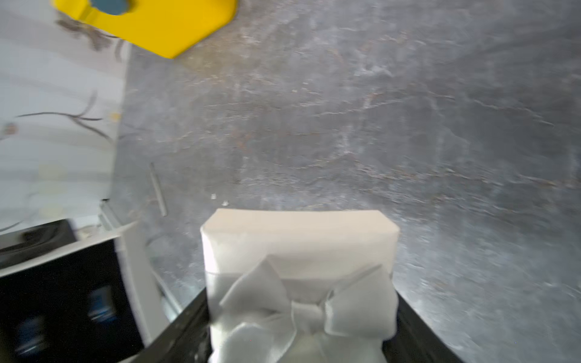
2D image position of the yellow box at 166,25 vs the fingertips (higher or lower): higher
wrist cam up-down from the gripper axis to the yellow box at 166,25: 13.9 cm up
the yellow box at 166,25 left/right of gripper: left
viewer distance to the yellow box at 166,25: 30.7 cm
